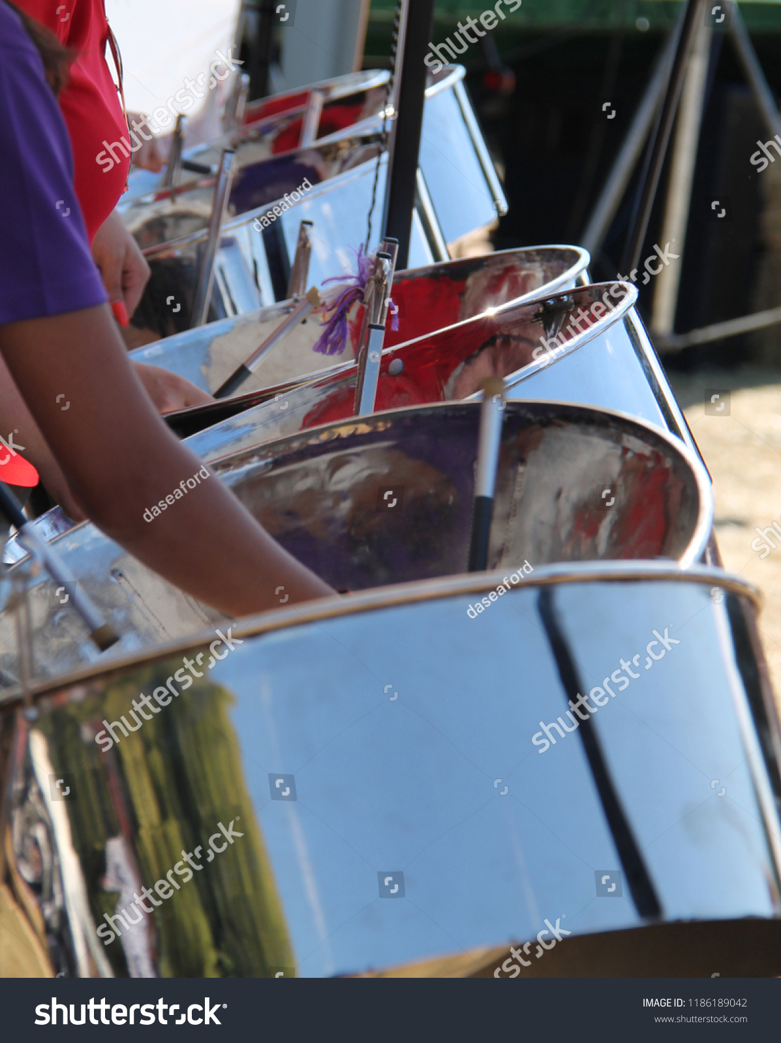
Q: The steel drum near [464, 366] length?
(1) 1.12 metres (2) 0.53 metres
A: 2
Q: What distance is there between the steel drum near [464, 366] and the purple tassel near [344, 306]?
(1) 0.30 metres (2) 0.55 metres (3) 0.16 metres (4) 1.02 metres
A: 3
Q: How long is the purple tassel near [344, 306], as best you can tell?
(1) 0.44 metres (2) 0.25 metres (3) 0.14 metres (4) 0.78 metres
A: 3
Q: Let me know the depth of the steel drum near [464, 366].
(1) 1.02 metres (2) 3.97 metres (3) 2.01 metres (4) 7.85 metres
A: 3
